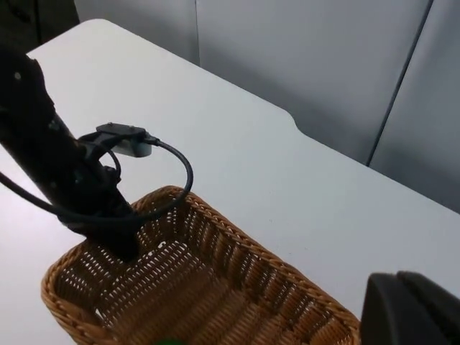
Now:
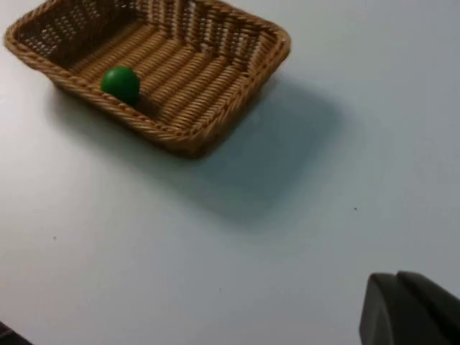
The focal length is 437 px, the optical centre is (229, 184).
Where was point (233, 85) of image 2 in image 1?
out of view
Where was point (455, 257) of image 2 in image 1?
out of view
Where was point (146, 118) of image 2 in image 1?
out of view
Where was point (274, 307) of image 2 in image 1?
out of view
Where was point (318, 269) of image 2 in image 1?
out of view
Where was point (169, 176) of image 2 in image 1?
out of view
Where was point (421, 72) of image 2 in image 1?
out of view
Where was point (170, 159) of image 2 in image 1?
out of view
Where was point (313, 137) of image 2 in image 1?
out of view
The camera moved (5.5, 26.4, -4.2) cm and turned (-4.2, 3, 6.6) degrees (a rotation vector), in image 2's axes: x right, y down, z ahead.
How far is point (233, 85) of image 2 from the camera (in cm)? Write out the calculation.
In image 1: out of view, so can't triangulate
Depth by eye ≈ 52.2 cm
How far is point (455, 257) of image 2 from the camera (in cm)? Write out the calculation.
In image 1: out of view, so can't triangulate
Depth by eye ≈ 40.0 cm
